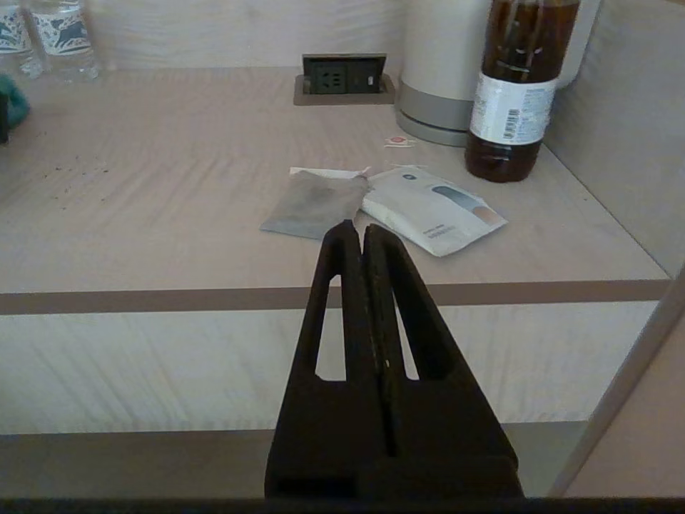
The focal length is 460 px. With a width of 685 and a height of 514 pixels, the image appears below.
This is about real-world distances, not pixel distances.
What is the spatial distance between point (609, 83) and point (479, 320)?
0.836ft

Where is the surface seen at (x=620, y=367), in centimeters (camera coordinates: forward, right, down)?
(42.6, 25.4, 10.1)

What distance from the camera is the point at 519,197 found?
453 mm

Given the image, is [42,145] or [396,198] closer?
[396,198]

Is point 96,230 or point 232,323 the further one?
point 96,230

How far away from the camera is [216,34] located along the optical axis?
76.8cm

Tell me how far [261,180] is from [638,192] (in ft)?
1.14

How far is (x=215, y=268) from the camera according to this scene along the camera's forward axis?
1.197 feet

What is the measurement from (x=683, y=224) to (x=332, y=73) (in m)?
0.50

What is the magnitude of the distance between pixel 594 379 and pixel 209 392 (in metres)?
0.35

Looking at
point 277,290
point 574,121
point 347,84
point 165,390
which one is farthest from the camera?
point 347,84

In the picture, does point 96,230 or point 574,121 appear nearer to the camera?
point 96,230

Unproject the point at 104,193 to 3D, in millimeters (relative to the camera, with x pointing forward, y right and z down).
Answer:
(456, -240, -64)

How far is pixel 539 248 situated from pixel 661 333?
0.442ft

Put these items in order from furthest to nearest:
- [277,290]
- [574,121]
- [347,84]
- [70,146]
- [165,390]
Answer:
[347,84]
[70,146]
[574,121]
[165,390]
[277,290]

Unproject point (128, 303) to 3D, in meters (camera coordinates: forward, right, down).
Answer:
(0.339, -0.160, 0.035)

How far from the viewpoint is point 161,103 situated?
66.2cm

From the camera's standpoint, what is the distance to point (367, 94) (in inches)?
27.14

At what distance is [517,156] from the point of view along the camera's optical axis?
1.477ft

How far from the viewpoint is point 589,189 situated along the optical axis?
1.519 feet

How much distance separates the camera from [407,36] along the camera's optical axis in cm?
53.3

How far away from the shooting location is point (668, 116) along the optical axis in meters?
0.36

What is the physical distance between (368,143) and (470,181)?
0.14m
